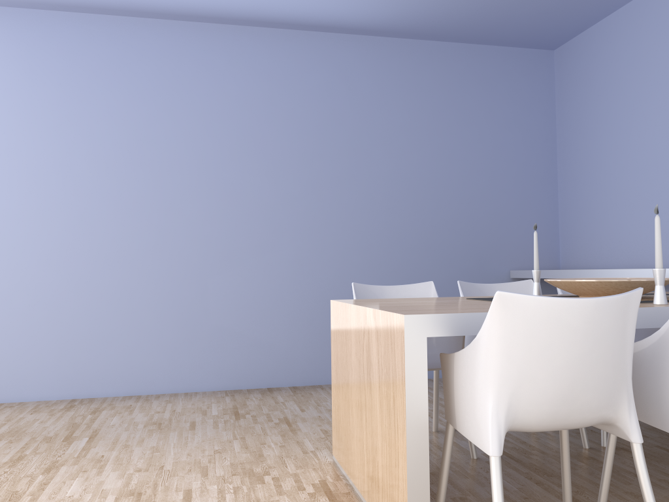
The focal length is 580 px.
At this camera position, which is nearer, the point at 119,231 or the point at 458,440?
the point at 458,440

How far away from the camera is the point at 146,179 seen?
4136 mm

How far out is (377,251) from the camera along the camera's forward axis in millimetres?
4495

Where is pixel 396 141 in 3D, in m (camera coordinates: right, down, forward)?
(0.49, -0.86, 4.57)

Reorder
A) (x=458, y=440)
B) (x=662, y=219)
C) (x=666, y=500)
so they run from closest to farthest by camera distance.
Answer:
(x=666, y=500), (x=458, y=440), (x=662, y=219)

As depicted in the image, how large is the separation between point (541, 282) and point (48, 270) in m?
3.77

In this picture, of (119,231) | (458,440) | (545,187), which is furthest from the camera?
(545,187)

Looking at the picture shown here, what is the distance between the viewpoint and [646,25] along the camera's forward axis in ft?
12.8

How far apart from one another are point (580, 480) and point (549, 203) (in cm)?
296

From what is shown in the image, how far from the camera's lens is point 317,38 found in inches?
175

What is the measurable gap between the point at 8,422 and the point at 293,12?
322 cm

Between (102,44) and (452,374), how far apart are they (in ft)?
11.8

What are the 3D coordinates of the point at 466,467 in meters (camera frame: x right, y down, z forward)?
(0.57, 0.93, 2.49)

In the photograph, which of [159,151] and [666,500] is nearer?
[666,500]

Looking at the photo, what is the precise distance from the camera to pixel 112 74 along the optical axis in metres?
4.12

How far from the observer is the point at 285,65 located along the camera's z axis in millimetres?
4394

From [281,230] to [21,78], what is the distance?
2071mm

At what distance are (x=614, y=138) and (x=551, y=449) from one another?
8.20 ft

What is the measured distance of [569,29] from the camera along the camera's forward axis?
4.48 metres

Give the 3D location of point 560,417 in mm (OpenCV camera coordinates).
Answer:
(598, 439, 1530)

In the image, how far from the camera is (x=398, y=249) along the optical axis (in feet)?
14.9

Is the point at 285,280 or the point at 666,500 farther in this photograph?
the point at 285,280

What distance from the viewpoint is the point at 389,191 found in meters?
4.54
